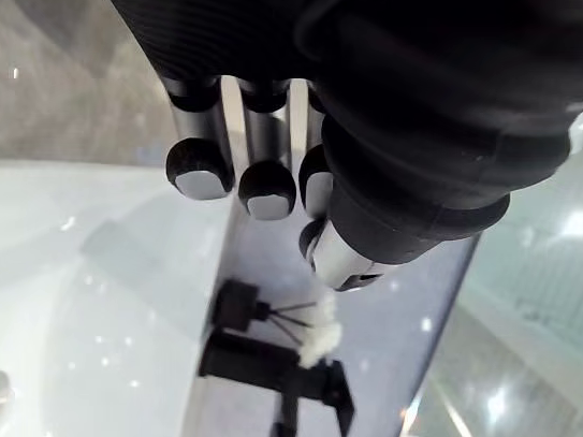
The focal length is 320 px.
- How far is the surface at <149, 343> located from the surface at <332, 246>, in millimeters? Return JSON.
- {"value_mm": 254}
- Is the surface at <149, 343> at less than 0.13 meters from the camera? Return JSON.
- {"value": false}
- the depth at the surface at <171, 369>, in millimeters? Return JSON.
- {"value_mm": 296}
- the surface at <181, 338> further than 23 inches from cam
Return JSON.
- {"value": false}
